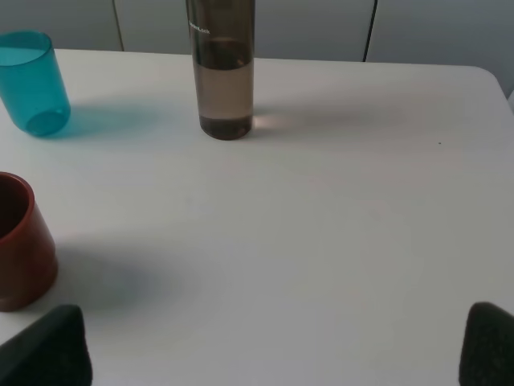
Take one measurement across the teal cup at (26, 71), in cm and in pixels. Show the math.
Actual size ≈ 10.8 cm
Edges: (15, 32), (44, 134)
Size in pixels = √((44 - 15)² + (134 - 32)²) = 106 px
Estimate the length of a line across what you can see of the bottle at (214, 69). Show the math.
Actual size ≈ 6.0 cm
Edges: (193, 69), (253, 69)
Size in pixels = 253 - 193 = 60 px
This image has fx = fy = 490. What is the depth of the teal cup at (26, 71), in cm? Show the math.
Depth = focal length × actual size / size in pixels = 490 × 10.8 / 106 = 49.9 cm
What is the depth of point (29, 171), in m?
0.503
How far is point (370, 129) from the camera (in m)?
0.567
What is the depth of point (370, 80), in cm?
63.7
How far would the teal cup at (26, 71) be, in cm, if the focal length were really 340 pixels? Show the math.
Depth = focal length × actual size / size in pixels = 340 × 10.8 / 106 = 34.6 cm
